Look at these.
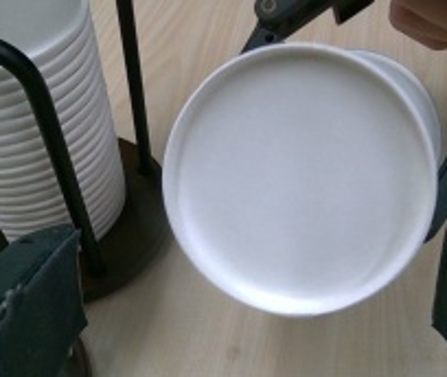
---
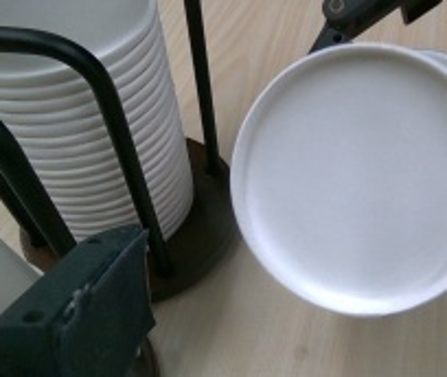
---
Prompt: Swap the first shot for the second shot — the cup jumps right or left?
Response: right

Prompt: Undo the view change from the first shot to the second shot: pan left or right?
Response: right

